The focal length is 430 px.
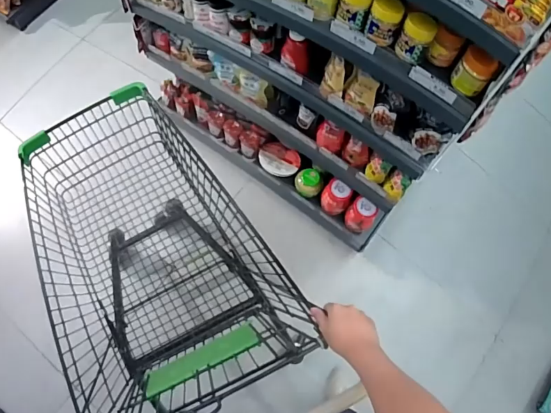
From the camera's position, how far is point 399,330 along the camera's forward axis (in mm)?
1647

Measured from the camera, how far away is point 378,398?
48.5cm

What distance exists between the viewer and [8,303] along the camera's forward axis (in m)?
1.413

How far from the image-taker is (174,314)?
112.8cm

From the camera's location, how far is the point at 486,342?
1597mm

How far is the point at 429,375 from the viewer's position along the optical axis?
1.548 metres

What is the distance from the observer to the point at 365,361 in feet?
1.825

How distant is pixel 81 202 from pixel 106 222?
10.7 cm

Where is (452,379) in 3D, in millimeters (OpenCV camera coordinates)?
(737, 675, 1547)

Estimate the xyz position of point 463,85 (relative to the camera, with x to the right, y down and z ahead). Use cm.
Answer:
(37.6, -25.2, 78.3)

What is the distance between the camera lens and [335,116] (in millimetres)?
1110

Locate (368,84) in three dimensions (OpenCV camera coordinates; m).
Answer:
(0.217, -0.286, 0.964)

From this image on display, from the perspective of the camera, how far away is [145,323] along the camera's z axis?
3.660 feet
